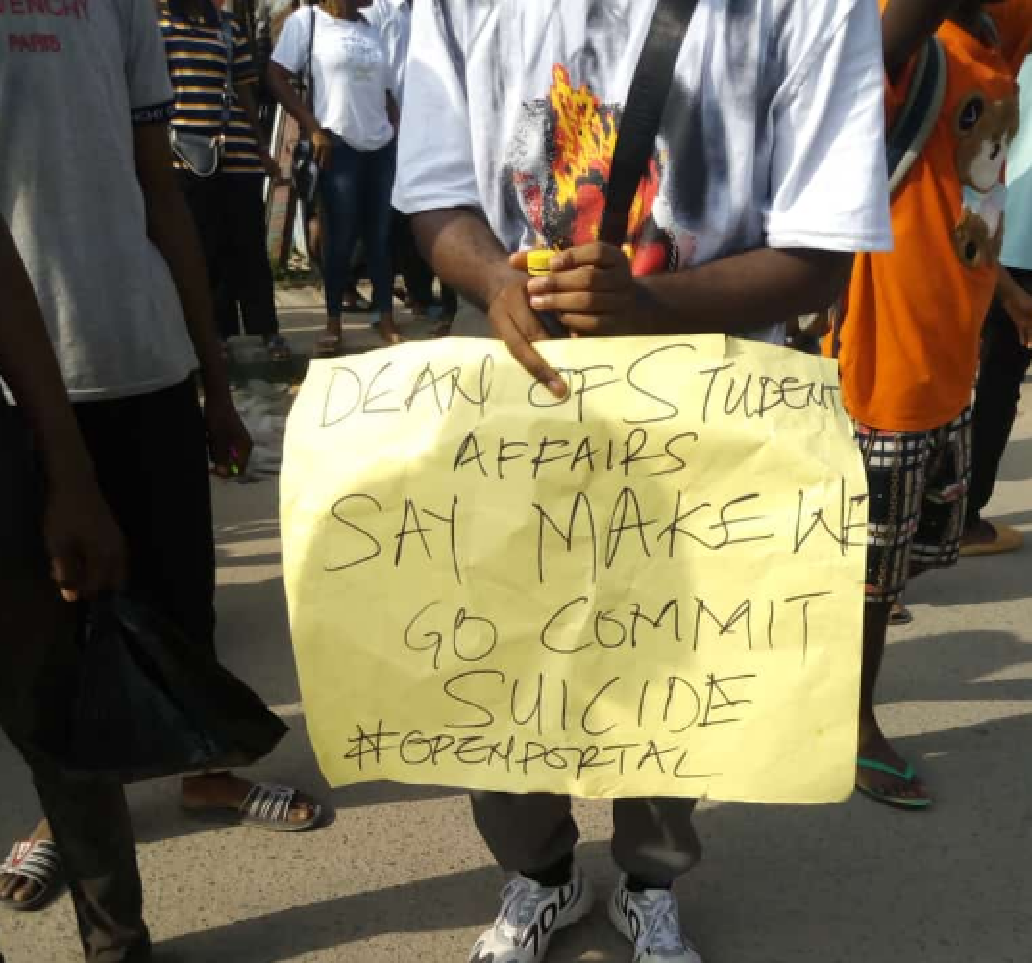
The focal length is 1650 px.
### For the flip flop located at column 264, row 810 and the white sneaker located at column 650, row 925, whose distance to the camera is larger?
Probably the flip flop.

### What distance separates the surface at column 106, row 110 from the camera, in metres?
The camera is 2.14 m from the surface at column 106, row 110.

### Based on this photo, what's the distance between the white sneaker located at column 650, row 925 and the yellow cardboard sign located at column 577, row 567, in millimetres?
roughly 699 mm

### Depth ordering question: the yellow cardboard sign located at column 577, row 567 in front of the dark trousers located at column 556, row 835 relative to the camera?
yes

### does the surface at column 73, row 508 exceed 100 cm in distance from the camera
yes

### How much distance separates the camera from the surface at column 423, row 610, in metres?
The camera is 1.80 m from the surface at column 423, row 610.

